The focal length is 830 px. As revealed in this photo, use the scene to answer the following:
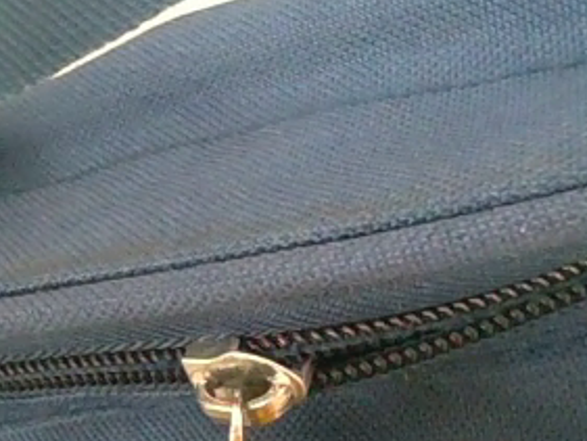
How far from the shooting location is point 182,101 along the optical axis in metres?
0.112

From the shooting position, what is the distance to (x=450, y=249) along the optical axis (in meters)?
0.079

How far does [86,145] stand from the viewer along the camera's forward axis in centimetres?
11.6

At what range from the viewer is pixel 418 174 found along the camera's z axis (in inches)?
3.41

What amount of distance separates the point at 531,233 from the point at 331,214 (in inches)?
0.77

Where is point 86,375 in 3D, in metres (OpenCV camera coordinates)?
(-0.025, 0.018, 0.096)

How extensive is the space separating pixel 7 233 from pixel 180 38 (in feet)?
0.116

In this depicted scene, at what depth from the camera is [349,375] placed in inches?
3.59

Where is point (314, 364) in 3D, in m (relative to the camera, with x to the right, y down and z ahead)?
(0.002, 0.016, 0.089)

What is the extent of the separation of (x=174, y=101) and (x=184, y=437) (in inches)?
1.77

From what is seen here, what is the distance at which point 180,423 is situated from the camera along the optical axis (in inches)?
4.21

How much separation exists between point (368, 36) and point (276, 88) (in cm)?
1.3

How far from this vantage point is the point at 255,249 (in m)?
0.085

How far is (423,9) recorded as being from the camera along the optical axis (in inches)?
4.02

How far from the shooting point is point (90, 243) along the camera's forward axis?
9.6 centimetres

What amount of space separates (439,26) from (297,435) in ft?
0.176

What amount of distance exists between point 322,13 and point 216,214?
32 millimetres

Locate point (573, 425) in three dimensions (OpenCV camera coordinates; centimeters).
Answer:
(3.3, 2.4, 9.8)
